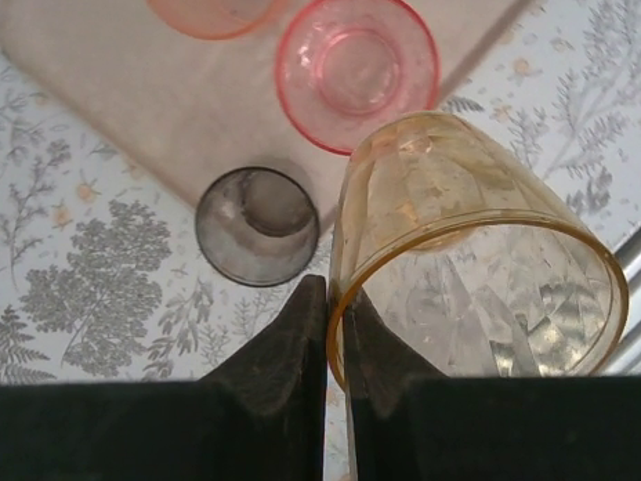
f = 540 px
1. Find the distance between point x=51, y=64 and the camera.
About 37.2 cm.
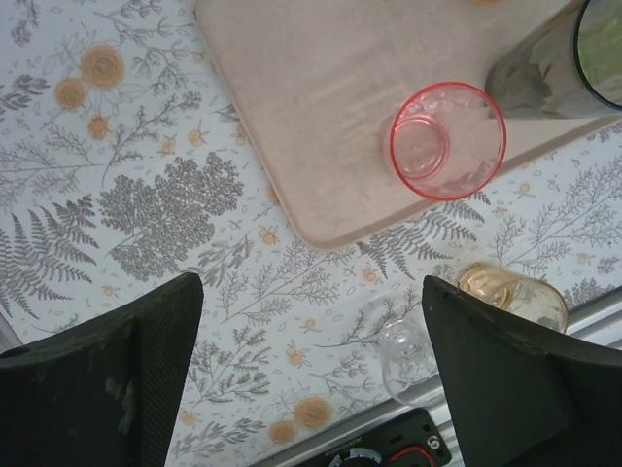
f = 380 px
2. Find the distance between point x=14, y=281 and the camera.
About 38.9 cm.
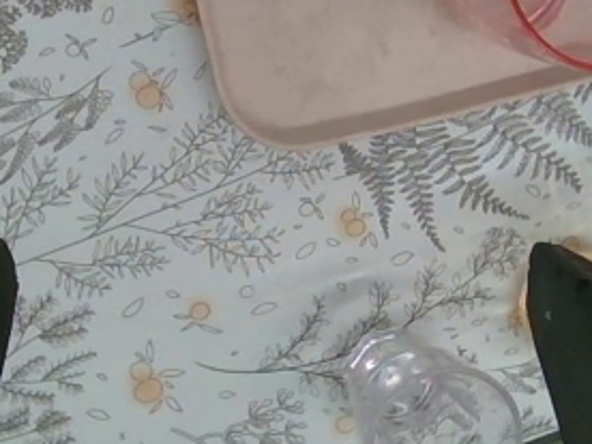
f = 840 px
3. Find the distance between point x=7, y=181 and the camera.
About 34.9 cm.
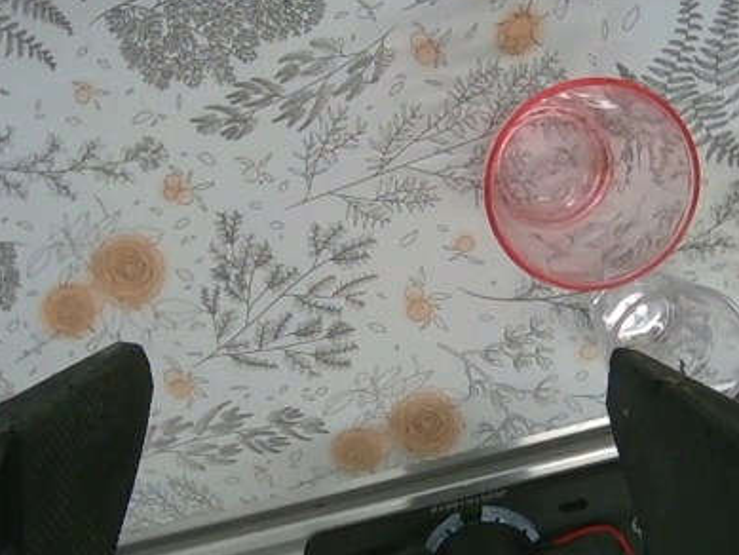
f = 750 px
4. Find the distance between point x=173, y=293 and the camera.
About 40.2 cm.
